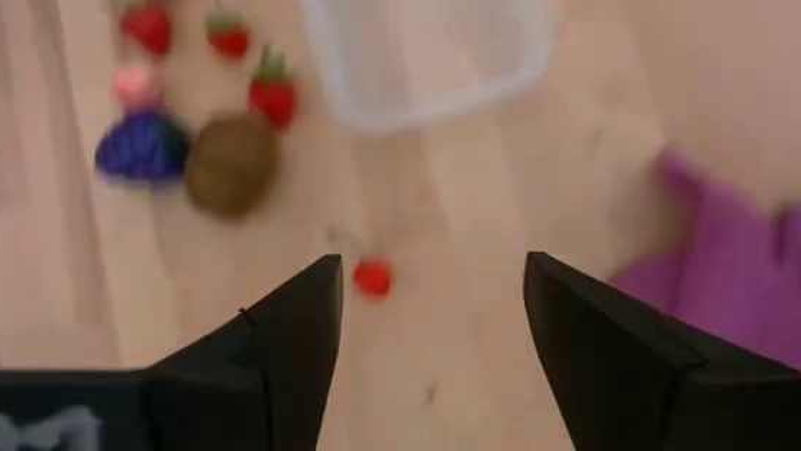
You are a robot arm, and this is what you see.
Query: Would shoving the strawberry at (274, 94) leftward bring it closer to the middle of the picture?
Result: no
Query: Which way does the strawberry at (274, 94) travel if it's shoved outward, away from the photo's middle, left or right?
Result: left
